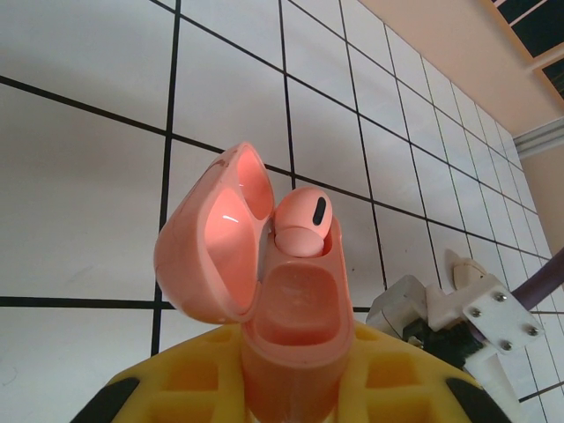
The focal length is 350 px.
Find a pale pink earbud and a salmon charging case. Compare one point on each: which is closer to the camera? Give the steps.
Pale pink earbud: pixel (304, 213), depth ≈ 8.7 cm
Salmon charging case: pixel (204, 269), depth ≈ 5.4 cm
Comparison: 5.4 < 8.7
Closer to the camera: salmon charging case
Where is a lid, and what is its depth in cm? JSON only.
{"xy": [206, 248], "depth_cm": 5.9}
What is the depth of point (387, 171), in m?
0.37
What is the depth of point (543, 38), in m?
0.54
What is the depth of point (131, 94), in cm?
20.2
